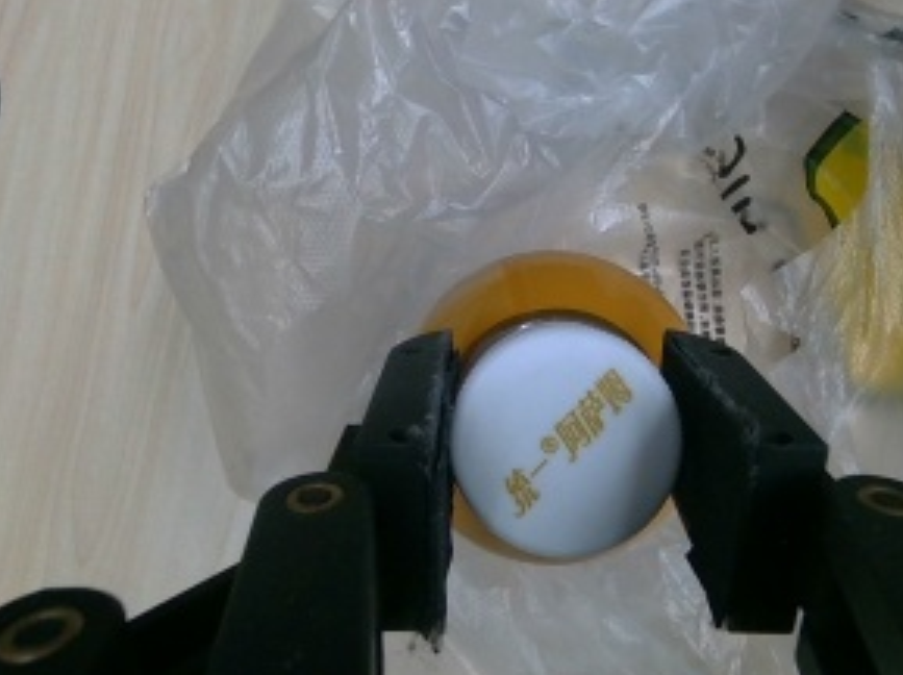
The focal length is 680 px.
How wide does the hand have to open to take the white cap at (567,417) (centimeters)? About 2.4 cm, judging by the image.
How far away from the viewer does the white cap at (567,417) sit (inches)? The camera is 2.7 in from the white cap at (567,417).
